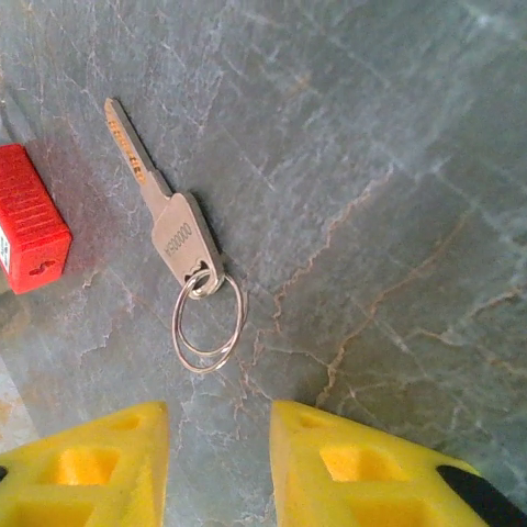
In 3D, how far are the fingertips from the key at (159, 203)? Roughly 5.1 centimeters.
Question for the scene: gripper goes 3.4 centimeters ahead in its facing direction — is the red padlock at (17, 214) still beyond it? True or false? True.
To center the red padlock at (17, 214) on the gripper's axis, what sideways and vertical motion is required? Left by 7.2 centimeters / up by 2.1 centimeters.
